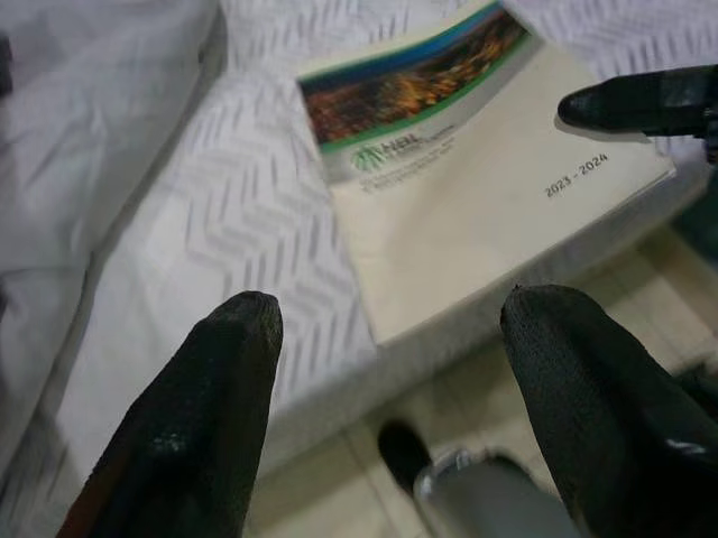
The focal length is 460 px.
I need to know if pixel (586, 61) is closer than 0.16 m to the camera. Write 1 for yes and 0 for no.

0

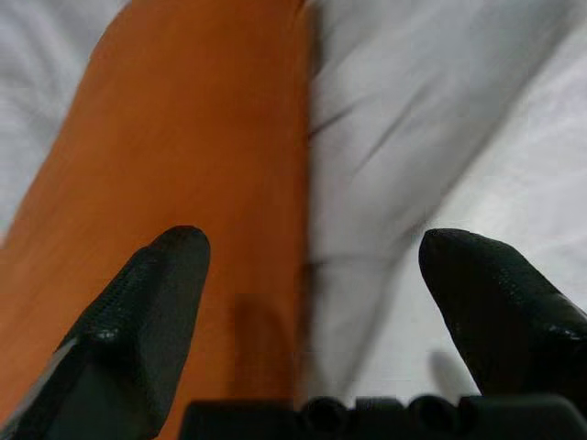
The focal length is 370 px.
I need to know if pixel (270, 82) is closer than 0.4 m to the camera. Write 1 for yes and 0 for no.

1

